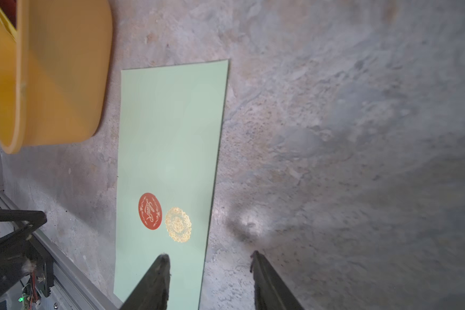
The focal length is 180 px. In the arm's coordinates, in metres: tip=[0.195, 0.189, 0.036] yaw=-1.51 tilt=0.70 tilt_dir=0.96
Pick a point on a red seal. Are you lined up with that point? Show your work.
Red seal: pixel (150, 209)
Spot straight below the gripper: (232, 240)
Offset right in the picture ≈ -0.080 m
Offset up in the picture ≈ 0.006 m
Picture right, in the arm's axes = (cos(yaw), sin(yaw)) = (cos(-1.51), sin(-1.51)) = (0.061, -0.998)
Picture up, in the arm's axes = (-sin(yaw), cos(yaw)) = (0.998, 0.061)
Move = offset right * picture right + offset up * picture up = -0.080 * (0.061, -0.998) + 0.006 * (0.998, 0.061) = (0.001, 0.080) m
Goal = tip + move = (0.195, 0.189) + (0.001, 0.080) = (0.196, 0.269) m
Distance to move = sqrt(0.001^2 + 0.080^2) = 0.080 m
Lined up (within 0.02 m)? 0.080 >= 0.02, so no
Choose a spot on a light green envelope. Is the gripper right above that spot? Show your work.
Light green envelope: pixel (171, 98)
Spot straight below the gripper: (232, 240)
Offset right in the picture ≈ -0.052 m
Offset up in the picture ≈ 0.091 m
Picture right, in the arm's axes = (cos(yaw), sin(yaw)) = (cos(-1.51), sin(-1.51)) = (0.061, -0.998)
Picture up, in the arm's axes = (-sin(yaw), cos(yaw)) = (0.998, 0.061)
Move = offset right * picture right + offset up * picture up = -0.052 * (0.061, -0.998) + 0.091 * (0.998, 0.061) = (0.088, 0.057) m
Goal = tip + move = (0.195, 0.189) + (0.088, 0.057) = (0.283, 0.246) m
Distance to move = sqrt(0.088^2 + 0.057^2) = 0.105 m
Lined up (within 0.02 m)? 0.105 >= 0.02, so no
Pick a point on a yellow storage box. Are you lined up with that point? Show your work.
Yellow storage box: pixel (38, 78)
Spot straight below the gripper: (232, 240)
Offset right in the picture ≈ -0.129 m
Offset up in the picture ≈ 0.104 m
Picture right, in the arm's axes = (cos(yaw), sin(yaw)) = (cos(-1.51), sin(-1.51)) = (0.061, -0.998)
Picture up, in the arm's axes = (-sin(yaw), cos(yaw)) = (0.998, 0.061)
Move = offset right * picture right + offset up * picture up = -0.129 * (0.061, -0.998) + 0.104 * (0.998, 0.061) = (0.096, 0.135) m
Goal = tip + move = (0.195, 0.189) + (0.096, 0.135) = (0.291, 0.324) m
Distance to move = sqrt(0.096^2 + 0.135^2) = 0.166 m
Lined up (within 0.02 m)? 0.166 >= 0.02, so no
